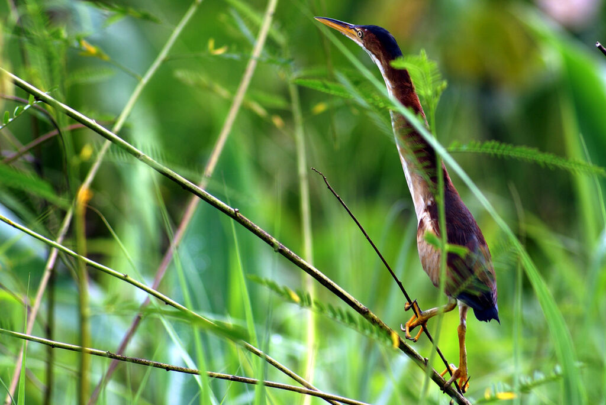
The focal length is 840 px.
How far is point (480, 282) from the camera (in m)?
0.761
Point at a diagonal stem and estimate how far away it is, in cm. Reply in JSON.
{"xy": [389, 271], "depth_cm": 76.9}
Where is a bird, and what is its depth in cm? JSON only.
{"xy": [424, 195], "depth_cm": 77.2}
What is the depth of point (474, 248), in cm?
76.5
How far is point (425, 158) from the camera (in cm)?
77.0
